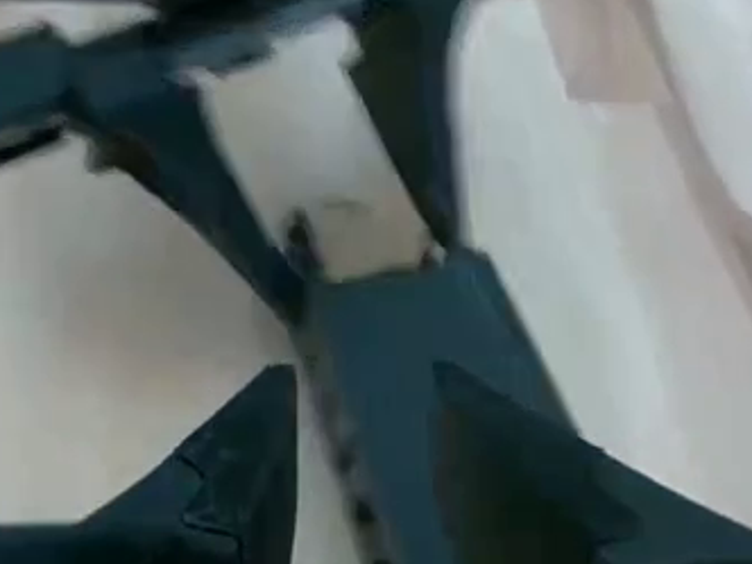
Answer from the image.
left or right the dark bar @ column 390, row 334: right
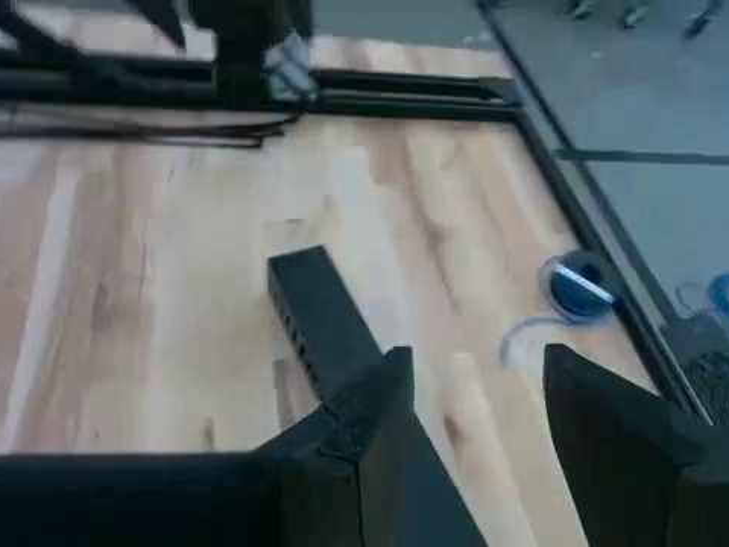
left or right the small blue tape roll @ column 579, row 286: right
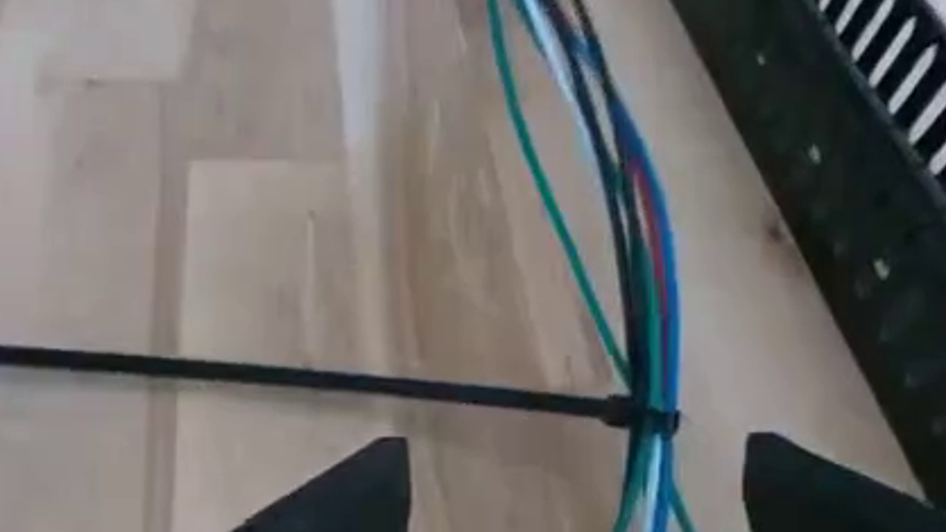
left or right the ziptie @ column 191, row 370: left
